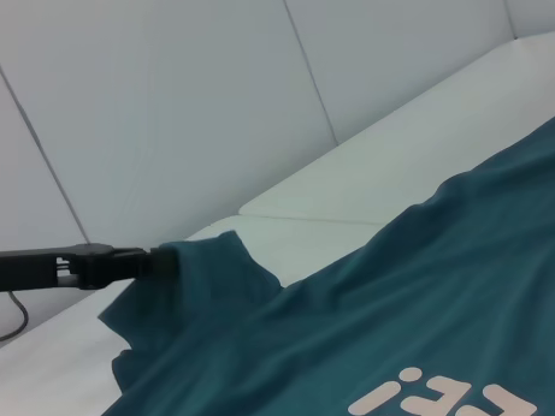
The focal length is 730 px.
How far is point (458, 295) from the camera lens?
1.650ft

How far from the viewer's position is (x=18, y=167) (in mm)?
834

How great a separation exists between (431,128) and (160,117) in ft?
1.11

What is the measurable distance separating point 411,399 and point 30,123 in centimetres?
59.3

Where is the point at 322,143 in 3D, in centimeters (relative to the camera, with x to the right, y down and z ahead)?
(6.4, -9.2, 104.6)

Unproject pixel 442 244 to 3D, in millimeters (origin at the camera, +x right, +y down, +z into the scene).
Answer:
(131, 29, 584)

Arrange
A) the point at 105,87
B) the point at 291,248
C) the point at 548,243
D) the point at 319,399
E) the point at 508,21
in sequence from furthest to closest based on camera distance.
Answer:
the point at 508,21 → the point at 105,87 → the point at 291,248 → the point at 548,243 → the point at 319,399

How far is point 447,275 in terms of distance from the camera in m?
0.53

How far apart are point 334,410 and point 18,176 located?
546 mm

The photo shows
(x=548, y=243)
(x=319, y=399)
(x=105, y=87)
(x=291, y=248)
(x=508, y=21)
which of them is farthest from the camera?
(x=508, y=21)

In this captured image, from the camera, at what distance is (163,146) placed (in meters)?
0.92

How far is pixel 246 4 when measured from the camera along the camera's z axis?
3.161 feet

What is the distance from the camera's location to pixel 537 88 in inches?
35.18

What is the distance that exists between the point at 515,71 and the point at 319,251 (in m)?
0.49

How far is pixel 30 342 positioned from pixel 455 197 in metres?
0.46

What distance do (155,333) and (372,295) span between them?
175 millimetres

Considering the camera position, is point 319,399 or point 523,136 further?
point 523,136

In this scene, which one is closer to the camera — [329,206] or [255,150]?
[329,206]

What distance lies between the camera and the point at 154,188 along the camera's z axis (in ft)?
3.02

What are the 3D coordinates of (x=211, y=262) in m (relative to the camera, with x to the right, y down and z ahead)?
(-0.053, 0.044, 0.585)

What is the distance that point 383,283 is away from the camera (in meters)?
0.56

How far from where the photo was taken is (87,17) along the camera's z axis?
0.86 m

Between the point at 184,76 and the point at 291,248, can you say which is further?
the point at 184,76
